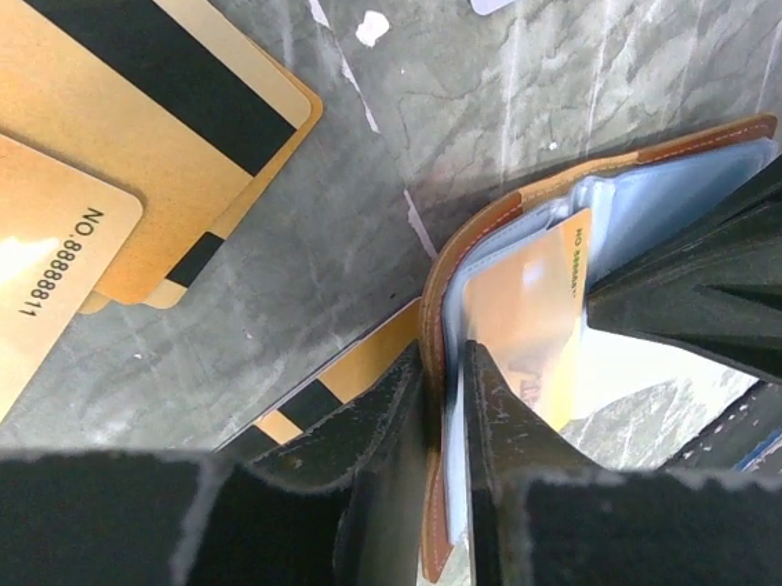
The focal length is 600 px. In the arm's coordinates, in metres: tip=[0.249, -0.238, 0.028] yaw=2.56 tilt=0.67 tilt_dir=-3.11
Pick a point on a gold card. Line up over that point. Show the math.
Gold card: pixel (8, 225)
Where the gripper would land: (413, 317)
Gap right in the picture ≈ -0.077 m
Gap up in the picture ≈ 0.048 m
Picture right, in the arm's axes = (cos(yaw), sin(yaw)) = (cos(2.56), sin(2.56)) = (-0.836, 0.549)
Picture up, in the arm's axes = (-sin(yaw), cos(yaw)) = (-0.549, -0.836)
Move = gap right × picture right + gap up × picture up = -0.077 × (-0.836, 0.549) + 0.048 × (-0.549, -0.836) = (0.038, -0.082) m
New position = tip + move = (0.249, -0.238) + (0.038, -0.082) = (0.287, -0.320) m
Distance to move = √(0.038² + (-0.082)²) = 0.090 m
Already lined up (within 0.02 m)? 0.090 ≥ 0.02, so no
